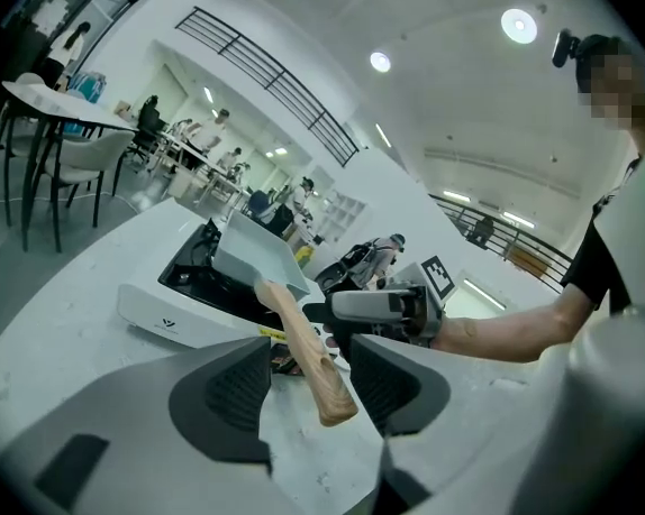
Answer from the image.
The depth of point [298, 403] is 0.8 ft.
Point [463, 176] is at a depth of 15.9 ft.
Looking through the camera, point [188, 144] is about 6.5 ft away.
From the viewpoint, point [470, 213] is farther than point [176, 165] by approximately 5.1 ft.
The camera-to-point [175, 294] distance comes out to 0.5 ft.
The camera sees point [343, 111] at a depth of 13.4 ft.
